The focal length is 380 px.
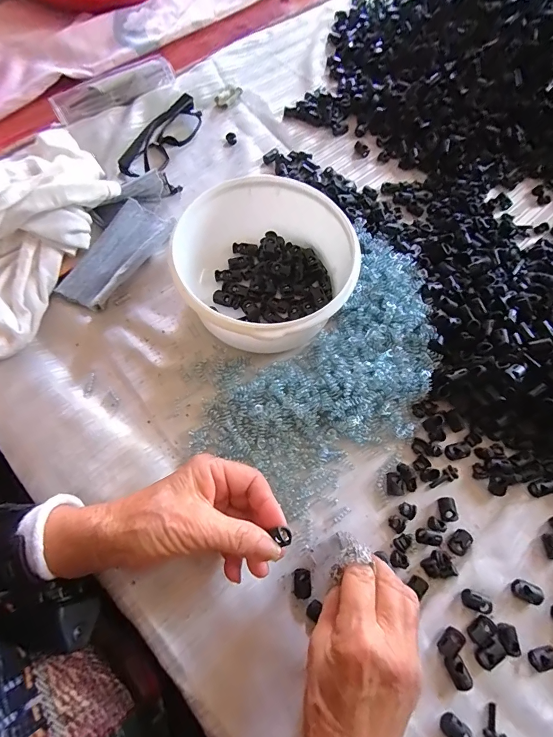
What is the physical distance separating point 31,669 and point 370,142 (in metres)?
0.60

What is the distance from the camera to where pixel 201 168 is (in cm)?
45.7

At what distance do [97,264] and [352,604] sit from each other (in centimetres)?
37.5

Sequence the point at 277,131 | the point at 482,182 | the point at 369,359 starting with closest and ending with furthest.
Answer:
the point at 369,359 → the point at 482,182 → the point at 277,131

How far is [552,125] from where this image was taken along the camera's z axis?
0.46m

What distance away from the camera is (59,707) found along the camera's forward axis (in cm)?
24.6

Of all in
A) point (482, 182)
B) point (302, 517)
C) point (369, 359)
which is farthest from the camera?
point (482, 182)

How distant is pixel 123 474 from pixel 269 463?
0.404 feet

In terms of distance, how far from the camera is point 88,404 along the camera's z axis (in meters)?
0.34

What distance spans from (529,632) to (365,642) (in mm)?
163

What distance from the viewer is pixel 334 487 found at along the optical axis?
0.32 m

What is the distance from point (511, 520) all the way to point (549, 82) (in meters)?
0.51

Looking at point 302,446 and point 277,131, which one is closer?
point 302,446

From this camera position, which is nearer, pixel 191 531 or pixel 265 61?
pixel 191 531

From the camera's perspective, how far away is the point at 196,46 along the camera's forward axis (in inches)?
21.97

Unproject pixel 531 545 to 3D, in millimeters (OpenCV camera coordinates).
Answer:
(210, 147, 310)

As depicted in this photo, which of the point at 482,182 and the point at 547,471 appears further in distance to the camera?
the point at 482,182

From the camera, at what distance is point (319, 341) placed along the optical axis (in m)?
0.36

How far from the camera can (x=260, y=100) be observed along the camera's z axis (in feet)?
1.64

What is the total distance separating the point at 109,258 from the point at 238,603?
34.3 centimetres

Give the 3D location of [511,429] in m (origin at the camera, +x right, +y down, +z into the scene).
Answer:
(0.211, 0.055, 0.338)

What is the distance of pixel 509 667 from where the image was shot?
279mm

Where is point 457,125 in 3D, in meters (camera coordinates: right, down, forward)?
(0.216, -0.289, 0.447)
